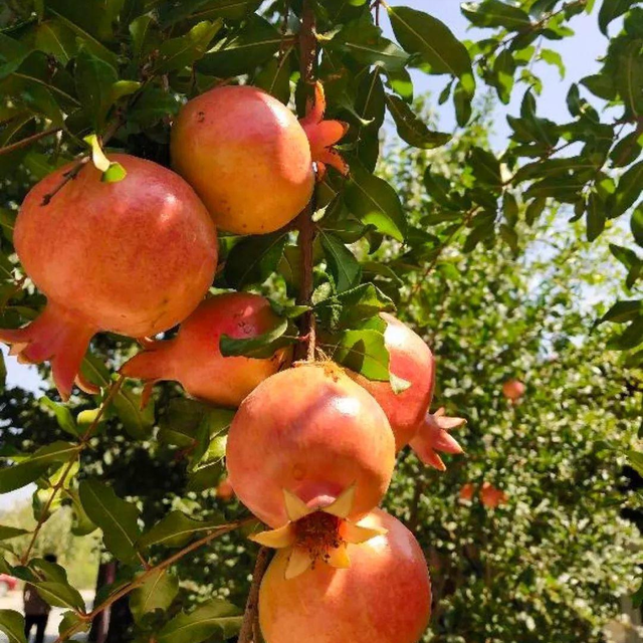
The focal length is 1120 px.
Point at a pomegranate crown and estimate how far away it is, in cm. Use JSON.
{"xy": [316, 533], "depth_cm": 51.5}
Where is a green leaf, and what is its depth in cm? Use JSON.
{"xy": [178, 530], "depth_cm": 64.2}
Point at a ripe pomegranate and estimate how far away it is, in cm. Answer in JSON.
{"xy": [253, 156], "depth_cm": 55.8}
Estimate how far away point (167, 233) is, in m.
0.516
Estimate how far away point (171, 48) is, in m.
0.591
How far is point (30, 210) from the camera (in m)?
0.527
